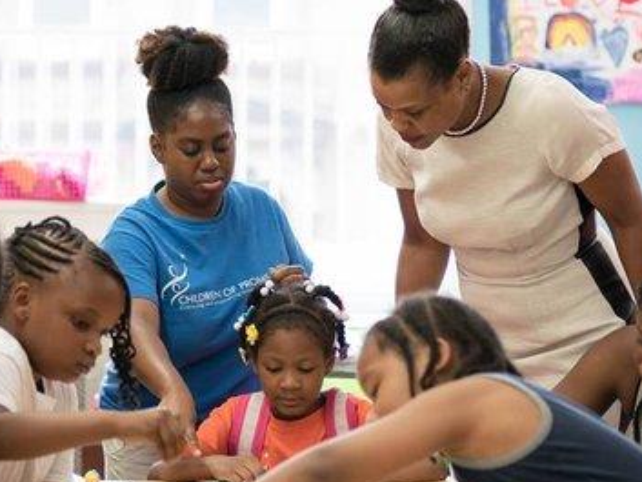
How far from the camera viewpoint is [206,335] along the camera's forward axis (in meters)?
3.68

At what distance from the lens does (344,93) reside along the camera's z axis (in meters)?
5.92

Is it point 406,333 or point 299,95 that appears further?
point 299,95

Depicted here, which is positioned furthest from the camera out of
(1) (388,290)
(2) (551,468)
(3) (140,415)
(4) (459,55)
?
(1) (388,290)

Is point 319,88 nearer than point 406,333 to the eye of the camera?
No

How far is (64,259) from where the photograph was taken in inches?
115

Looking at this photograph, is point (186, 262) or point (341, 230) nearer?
point (186, 262)

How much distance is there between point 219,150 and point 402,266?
44cm

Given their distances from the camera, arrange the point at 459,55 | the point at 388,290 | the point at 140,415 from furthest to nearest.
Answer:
the point at 388,290 → the point at 459,55 → the point at 140,415

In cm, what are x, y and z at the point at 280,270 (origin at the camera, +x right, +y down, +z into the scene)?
(-8, 6, 362)

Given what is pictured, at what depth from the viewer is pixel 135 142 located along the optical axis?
586cm

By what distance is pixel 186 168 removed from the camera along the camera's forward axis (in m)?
3.66

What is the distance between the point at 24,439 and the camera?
2.62 meters

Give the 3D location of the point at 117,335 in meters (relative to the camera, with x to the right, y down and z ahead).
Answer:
(-0.35, 0.16, 3.19)

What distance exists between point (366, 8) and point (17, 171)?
4.00ft

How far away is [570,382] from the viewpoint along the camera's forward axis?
3.32 meters

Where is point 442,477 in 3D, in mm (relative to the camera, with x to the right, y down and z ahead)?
(228, 443, 3455)

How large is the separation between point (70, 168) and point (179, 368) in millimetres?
2075

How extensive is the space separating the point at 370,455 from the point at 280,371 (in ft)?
4.41

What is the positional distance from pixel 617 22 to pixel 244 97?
1.20m

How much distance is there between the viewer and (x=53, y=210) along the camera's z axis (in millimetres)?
5546

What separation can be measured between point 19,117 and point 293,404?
2596 mm

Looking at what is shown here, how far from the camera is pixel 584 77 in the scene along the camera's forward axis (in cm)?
584
